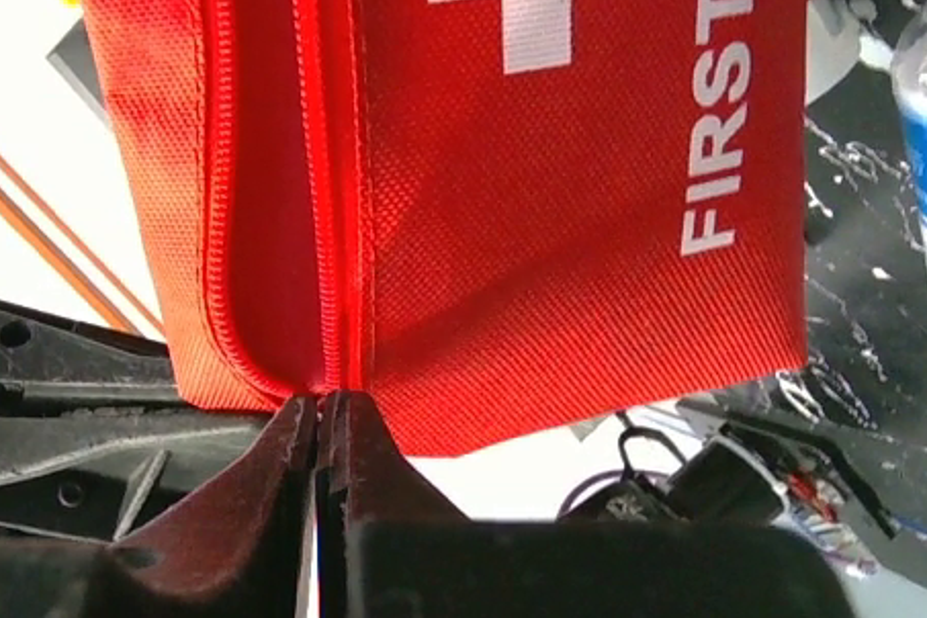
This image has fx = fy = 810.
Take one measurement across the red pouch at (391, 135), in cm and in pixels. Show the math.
Actual size ≈ 12.7 cm
Endpoints: (117, 135), (801, 135)
Size in pixels = 801 - 117 = 684 px
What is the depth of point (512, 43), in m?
0.135
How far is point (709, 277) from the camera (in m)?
0.155
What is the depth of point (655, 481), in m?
0.560
